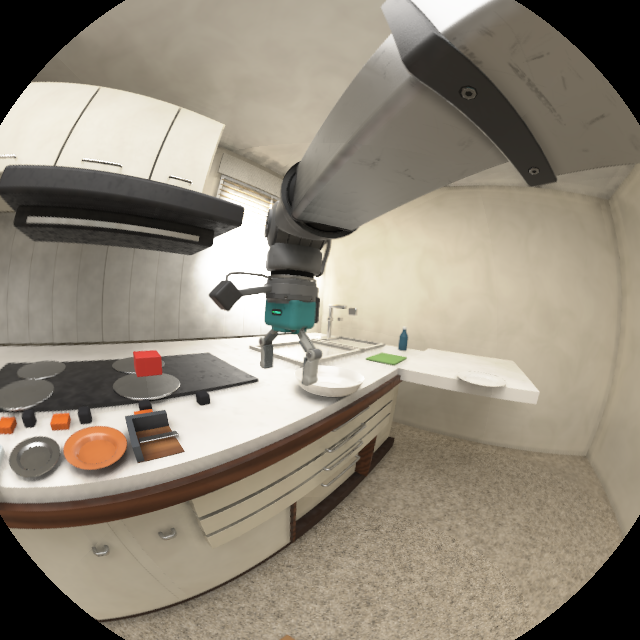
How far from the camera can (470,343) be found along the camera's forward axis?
1.80 metres

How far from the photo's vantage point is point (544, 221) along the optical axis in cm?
122.8

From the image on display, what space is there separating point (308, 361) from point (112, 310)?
1574 millimetres

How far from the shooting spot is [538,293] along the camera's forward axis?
135.3 centimetres

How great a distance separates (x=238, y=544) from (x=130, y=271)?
1.63 m

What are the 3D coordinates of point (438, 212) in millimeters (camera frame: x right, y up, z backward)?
(1234, 1120, -1944)

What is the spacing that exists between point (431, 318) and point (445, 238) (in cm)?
82.8

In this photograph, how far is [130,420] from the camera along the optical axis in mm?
312

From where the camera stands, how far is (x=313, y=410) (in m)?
0.59

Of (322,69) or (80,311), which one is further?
(80,311)

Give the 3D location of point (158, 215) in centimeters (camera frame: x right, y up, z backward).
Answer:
(-60.3, 39.0, -62.8)

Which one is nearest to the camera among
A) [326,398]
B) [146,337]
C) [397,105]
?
[397,105]

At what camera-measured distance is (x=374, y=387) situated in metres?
0.88

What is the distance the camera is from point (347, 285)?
2.67 meters

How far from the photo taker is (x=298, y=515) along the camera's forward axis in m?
0.87

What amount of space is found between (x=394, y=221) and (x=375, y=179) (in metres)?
2.52

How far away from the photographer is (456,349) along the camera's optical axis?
6.190 feet

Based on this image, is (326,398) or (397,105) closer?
(397,105)

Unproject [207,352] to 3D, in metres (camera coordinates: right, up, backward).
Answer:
(-0.598, -0.173, -1.091)

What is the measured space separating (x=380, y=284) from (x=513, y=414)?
6.529 ft

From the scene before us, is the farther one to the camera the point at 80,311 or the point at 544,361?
the point at 544,361

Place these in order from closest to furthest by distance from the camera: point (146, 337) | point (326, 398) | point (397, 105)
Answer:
1. point (397, 105)
2. point (326, 398)
3. point (146, 337)

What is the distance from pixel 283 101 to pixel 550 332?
9.329 feet
